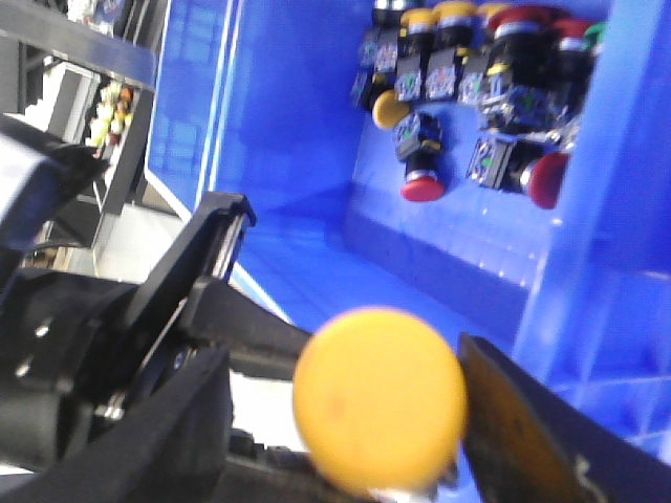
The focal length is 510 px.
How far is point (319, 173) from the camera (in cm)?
57.3
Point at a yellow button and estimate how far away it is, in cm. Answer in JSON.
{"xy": [381, 387], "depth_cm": 10.5}
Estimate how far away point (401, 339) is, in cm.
10.9
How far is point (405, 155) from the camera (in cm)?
46.9
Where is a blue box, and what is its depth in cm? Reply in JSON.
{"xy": [564, 285], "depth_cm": 16.2}
